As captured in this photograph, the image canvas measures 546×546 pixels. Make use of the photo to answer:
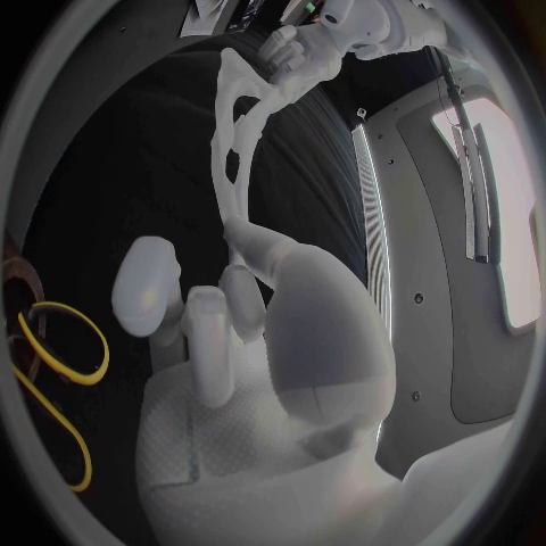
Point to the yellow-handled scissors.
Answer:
(87,379)

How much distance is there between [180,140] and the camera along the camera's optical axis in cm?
41.7

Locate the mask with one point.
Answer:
(232,149)

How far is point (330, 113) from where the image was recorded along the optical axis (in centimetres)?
140.3

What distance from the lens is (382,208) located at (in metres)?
1.369

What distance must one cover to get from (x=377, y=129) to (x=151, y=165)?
8.814 feet

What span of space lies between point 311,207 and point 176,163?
0.724 metres

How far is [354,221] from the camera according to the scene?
52.03 inches

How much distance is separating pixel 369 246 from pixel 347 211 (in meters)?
0.486

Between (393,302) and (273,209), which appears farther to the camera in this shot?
(393,302)

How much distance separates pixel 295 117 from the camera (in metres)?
0.888

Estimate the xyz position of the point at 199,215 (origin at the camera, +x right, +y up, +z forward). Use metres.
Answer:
(-0.219, 0.146, 0.449)

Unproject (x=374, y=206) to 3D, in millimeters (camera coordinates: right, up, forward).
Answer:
(1224, 610, 1454)

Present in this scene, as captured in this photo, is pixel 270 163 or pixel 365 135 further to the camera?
pixel 365 135

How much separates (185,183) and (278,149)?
0.544 m

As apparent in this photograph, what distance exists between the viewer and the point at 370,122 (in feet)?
5.387

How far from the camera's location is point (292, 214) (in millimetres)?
758

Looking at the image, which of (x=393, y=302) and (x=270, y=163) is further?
(x=393, y=302)

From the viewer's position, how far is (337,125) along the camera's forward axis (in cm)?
146.6
